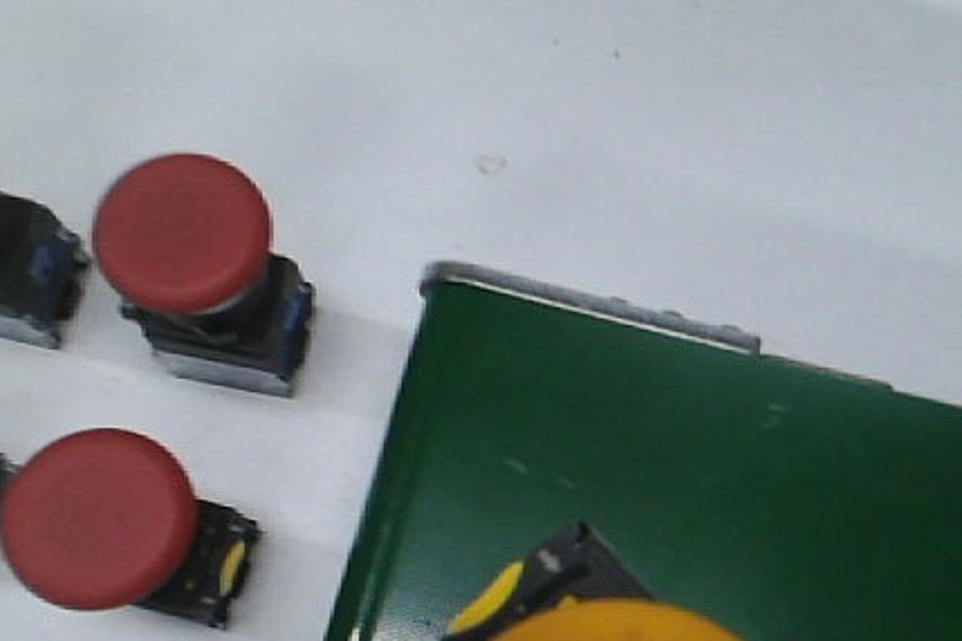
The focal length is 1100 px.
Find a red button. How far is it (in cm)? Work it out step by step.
Pixel: (182, 225)
Endpoints: (95, 234), (270, 234)
Apparent span = 270 - 95 = 175 px
Real span ~ 3.7 cm
Distance from the camera = focal length * real span / apparent span = 1100 * 3.7 / 175 = 23.3 cm
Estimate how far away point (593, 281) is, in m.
0.331
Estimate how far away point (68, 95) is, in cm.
32.6
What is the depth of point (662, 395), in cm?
25.2
